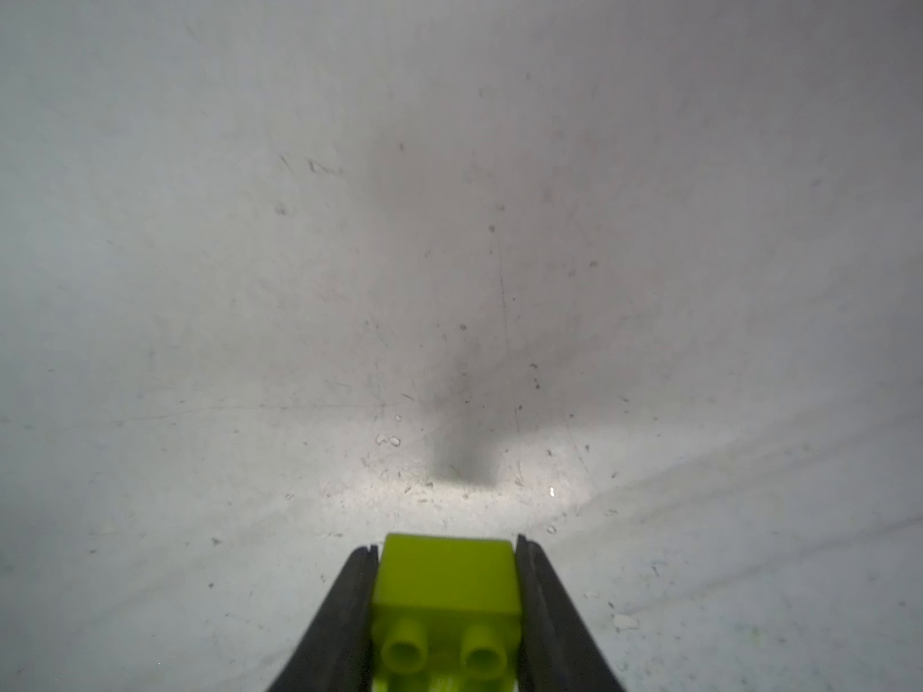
Distance from the claw tips to the small lime-green brick seen at (446, 581) is estimated at 15 mm.
